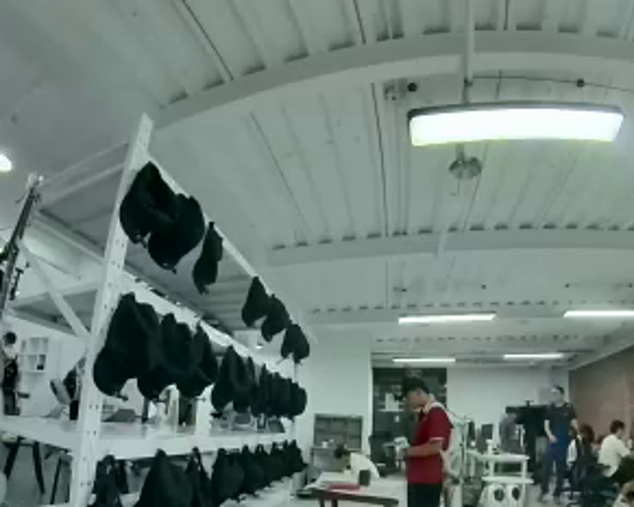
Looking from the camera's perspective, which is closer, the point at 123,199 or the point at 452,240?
the point at 123,199

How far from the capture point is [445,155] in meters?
2.500

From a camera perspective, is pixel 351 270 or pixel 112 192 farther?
pixel 351 270

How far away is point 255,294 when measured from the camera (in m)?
1.575

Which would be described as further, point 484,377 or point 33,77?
point 484,377

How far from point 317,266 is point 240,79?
249.1 cm

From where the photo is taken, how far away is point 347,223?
3.262 metres

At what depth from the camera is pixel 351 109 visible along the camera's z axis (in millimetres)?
2152

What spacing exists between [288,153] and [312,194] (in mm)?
510

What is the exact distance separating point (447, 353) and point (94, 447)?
5.521 meters

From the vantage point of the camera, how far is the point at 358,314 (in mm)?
5165

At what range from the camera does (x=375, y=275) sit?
4234 mm

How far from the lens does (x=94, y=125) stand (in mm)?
1985

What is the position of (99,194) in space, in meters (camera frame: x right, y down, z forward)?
(-0.753, -0.257, 1.040)

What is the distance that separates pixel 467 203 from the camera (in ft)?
9.760

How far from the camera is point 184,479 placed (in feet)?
2.319

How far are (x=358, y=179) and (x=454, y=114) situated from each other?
42.35 inches

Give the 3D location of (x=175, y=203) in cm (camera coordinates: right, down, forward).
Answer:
(-39.6, -16.1, 91.6)

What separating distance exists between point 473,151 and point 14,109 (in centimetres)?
315.5

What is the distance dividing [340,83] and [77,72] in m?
1.482

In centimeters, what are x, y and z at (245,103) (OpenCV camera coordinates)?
(-34.5, -83.1, 180.0)

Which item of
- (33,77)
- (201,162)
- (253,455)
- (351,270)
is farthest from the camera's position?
(351,270)

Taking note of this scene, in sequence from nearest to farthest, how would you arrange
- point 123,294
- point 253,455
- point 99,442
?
point 99,442, point 123,294, point 253,455
